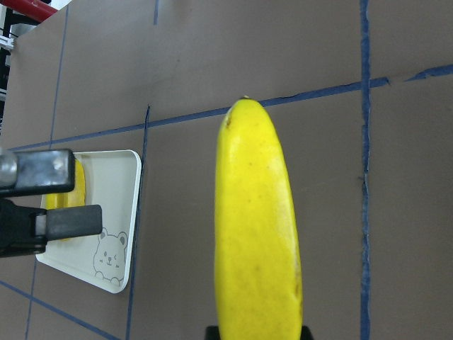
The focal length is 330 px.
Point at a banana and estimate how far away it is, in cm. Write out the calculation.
Location: (258, 273)
Endpoints: (214, 218), (294, 218)
Size in pixels = 294 - 214 = 80 px
True size: about 3.0 cm
Depth = focal length * true size / size in pixels = 330 * 3.0 / 80 = 12.4 cm
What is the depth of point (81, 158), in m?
0.758
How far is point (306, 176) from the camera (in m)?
0.411
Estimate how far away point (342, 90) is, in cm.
39.8
